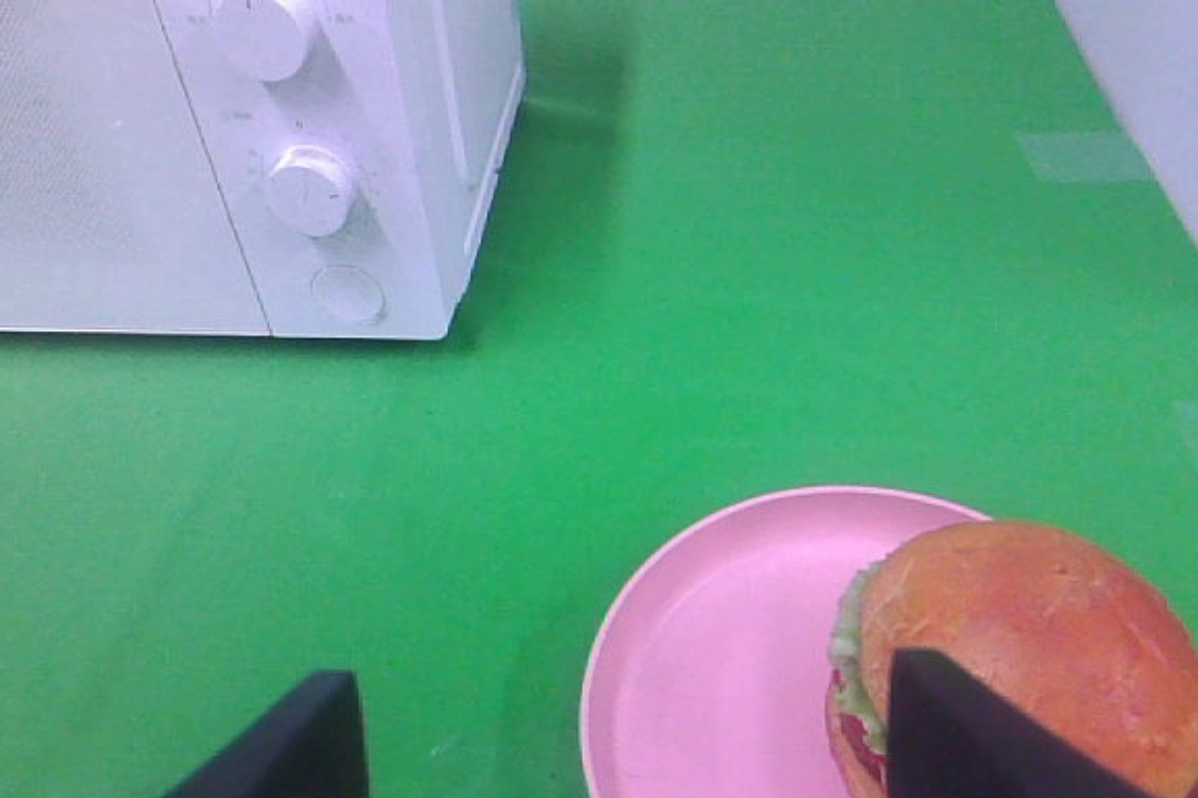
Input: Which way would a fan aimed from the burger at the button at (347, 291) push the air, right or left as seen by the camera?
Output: left
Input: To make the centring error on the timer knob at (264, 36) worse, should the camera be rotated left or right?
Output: right
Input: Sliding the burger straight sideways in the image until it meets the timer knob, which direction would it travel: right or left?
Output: left
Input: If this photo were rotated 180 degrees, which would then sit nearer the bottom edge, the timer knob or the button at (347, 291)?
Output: the timer knob
